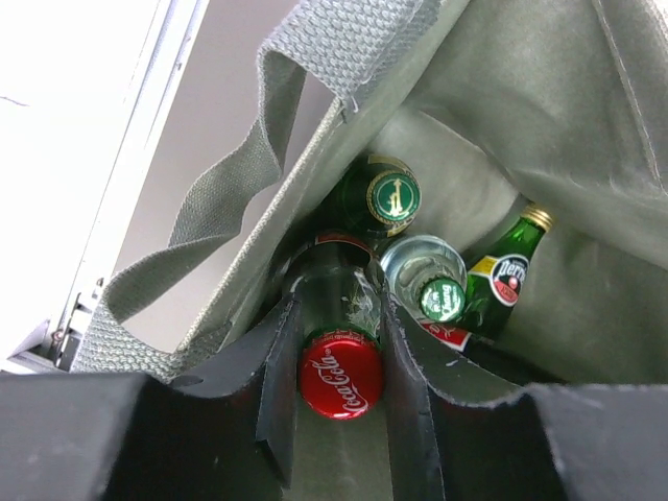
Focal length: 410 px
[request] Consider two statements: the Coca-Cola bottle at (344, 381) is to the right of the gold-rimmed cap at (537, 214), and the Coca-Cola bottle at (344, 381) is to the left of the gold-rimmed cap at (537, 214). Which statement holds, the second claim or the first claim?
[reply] The second claim
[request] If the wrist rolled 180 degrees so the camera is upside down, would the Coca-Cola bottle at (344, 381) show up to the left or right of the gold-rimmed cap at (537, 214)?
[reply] Right
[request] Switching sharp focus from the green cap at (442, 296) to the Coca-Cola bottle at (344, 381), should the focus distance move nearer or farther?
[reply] Nearer
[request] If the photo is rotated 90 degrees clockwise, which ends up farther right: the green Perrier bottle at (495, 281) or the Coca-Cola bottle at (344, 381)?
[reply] The green Perrier bottle
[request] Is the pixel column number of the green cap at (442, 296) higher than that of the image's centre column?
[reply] Yes
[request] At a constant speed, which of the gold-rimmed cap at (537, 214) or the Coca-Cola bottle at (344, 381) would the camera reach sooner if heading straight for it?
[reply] The Coca-Cola bottle
